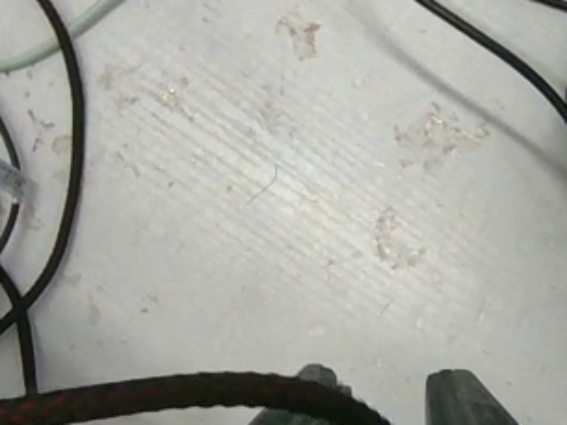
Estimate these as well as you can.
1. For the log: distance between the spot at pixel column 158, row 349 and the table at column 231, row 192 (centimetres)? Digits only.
7
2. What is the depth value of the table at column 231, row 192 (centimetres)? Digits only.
33
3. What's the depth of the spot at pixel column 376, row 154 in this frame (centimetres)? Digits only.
33
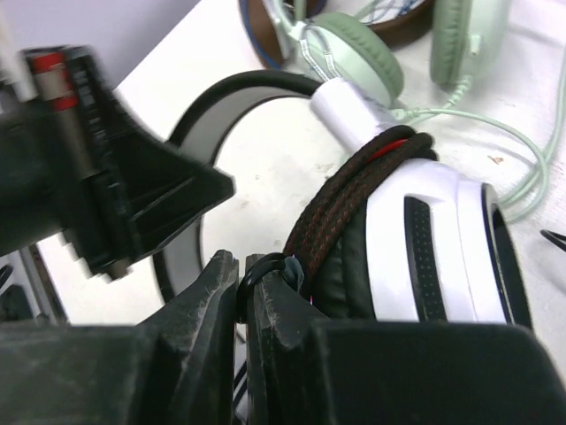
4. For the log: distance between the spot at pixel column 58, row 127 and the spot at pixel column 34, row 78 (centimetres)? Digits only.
2
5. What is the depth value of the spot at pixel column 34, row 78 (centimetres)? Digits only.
13
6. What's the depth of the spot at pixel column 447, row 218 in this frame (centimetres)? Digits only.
12
